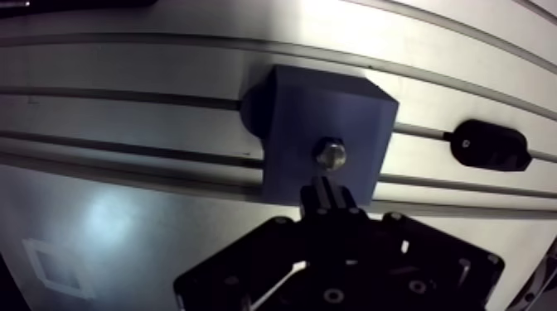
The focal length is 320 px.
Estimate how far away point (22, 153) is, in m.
0.271
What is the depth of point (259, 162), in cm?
27.9
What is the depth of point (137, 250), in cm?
30.7
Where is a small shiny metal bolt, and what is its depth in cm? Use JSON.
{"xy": [331, 155], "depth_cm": 18.6}
